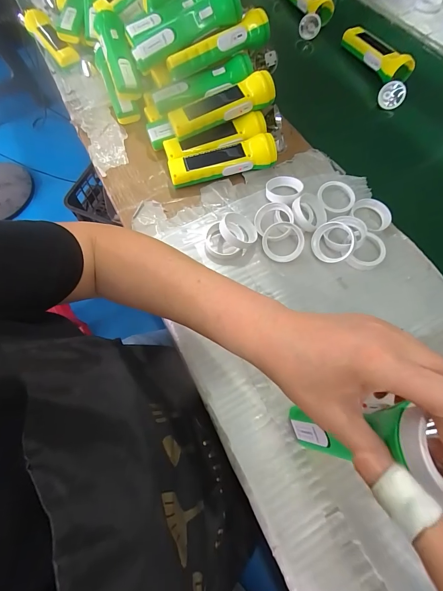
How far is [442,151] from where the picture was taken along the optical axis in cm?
60.0

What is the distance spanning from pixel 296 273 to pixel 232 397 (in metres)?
0.176

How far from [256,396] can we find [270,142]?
1.162 feet

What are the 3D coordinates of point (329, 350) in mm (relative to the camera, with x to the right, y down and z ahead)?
(68, 32, 200)

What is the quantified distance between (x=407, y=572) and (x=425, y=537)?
22.1cm

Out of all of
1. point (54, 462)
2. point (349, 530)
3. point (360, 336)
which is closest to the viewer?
point (54, 462)

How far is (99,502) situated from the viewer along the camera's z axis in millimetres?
167

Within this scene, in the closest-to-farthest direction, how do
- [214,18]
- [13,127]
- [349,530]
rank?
[349,530]
[214,18]
[13,127]

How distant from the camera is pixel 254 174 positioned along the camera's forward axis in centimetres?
45.6

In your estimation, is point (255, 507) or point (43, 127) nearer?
point (255, 507)

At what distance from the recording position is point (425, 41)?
2.005ft

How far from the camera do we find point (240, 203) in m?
0.437

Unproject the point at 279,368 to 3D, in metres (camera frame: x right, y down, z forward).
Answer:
(0.039, 0.047, 0.218)

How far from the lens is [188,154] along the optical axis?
0.431 meters

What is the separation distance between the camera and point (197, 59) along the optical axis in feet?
1.331

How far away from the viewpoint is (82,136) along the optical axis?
0.481 metres

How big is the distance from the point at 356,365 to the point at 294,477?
7.73 inches

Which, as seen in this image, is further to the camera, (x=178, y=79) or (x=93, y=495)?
(x=178, y=79)

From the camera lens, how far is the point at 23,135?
149.6 cm

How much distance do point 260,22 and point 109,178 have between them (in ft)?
1.068

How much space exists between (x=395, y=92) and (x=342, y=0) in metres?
0.443

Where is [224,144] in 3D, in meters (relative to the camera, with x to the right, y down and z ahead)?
(0.003, -0.237, 0.437)
